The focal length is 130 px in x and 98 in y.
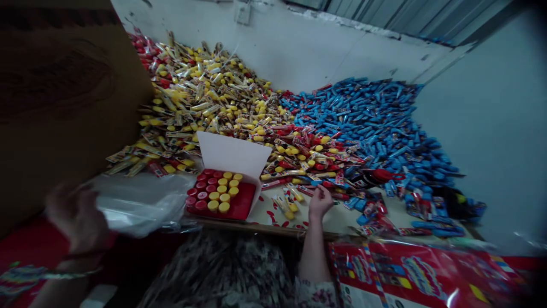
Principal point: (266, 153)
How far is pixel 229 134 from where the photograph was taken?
63.1 centimetres

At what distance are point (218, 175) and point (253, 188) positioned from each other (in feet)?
0.494

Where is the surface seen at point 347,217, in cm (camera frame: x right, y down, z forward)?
(29.0, 30.5, 48.1)

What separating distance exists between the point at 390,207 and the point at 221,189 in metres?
0.734

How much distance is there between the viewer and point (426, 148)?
76.1 centimetres

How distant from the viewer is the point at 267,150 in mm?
298

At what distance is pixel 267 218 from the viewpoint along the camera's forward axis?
443 mm

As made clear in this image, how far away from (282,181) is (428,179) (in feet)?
2.492

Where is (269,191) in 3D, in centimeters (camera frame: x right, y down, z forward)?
(0.7, 19.2, 50.7)

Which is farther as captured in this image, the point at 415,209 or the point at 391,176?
the point at 415,209

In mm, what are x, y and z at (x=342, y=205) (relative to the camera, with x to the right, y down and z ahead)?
(294, 269, 526)

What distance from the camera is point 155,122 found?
523mm

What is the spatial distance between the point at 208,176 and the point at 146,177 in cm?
23.6

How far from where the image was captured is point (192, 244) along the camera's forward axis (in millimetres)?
402

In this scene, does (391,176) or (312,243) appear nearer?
(312,243)

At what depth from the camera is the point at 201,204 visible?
344 millimetres

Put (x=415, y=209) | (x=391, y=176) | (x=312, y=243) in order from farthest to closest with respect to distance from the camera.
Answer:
(x=415, y=209)
(x=391, y=176)
(x=312, y=243)

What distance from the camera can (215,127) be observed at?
1.995 ft

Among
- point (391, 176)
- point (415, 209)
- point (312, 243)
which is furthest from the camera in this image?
point (415, 209)

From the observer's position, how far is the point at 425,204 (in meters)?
0.575

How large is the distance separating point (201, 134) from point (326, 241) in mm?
525

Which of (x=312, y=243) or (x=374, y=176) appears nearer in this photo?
(x=312, y=243)

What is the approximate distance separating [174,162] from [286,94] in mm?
1022
